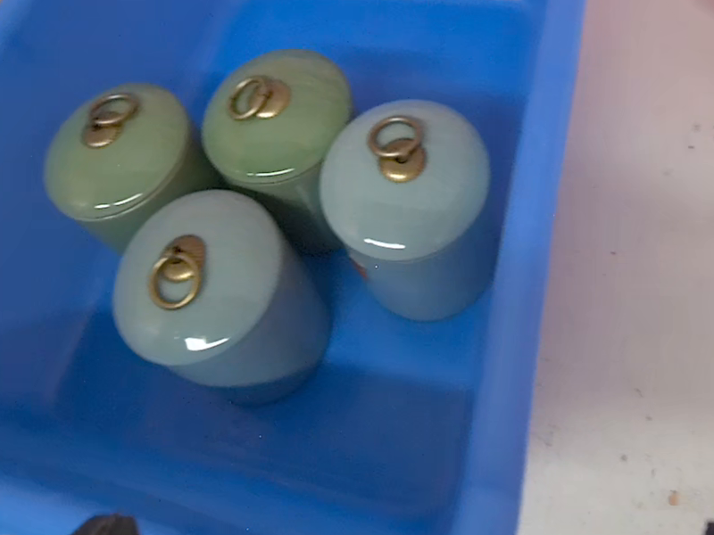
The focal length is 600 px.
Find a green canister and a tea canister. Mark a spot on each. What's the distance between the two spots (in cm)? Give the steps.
Green canister: pixel (278, 114), depth: about 29.8 cm
Tea canister: pixel (409, 159), depth: about 26.9 cm
Gap in the image plane: about 7.0 cm
Depth gap = 29.8 - 26.9 = 2.9 cm
Distance = sqrt(gap in the image plane^2 + depth gap^2) = sqrt(7.0^2 + 2.9^2) = 7.6 cm
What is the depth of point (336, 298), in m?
0.349
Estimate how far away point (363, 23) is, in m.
0.447
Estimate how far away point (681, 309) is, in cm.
32.4
